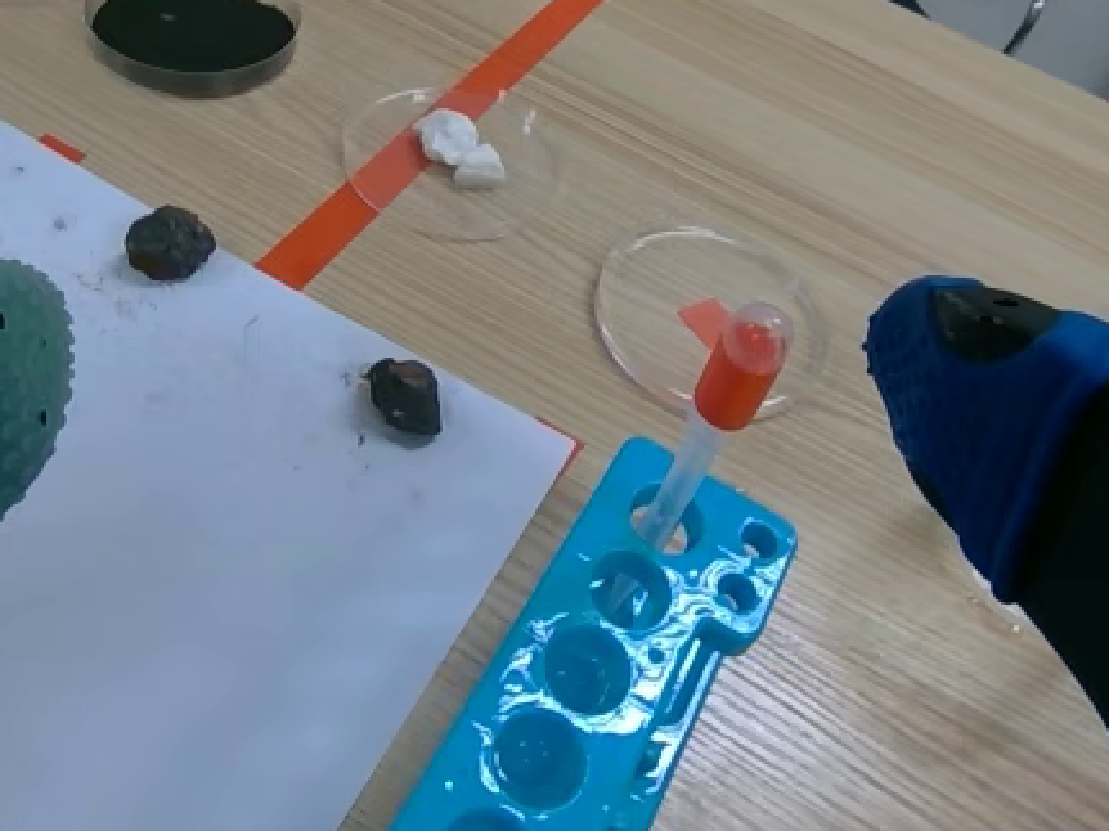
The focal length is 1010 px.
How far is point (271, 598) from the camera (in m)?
0.288
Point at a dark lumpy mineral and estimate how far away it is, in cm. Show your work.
Pixel: (171, 245)
Opposite edges: (140, 270), (195, 216)
Apparent span = √((195 - 140)² + (270 - 216)²) = 77 px
True span ≈ 2.6 cm
Distance = focal length × true span / apparent span = 1010 × 2.6 / 77 = 34.1 cm
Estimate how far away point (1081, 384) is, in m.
0.085
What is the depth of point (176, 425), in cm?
31.6
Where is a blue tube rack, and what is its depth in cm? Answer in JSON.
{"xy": [531, 811], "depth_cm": 20.3}
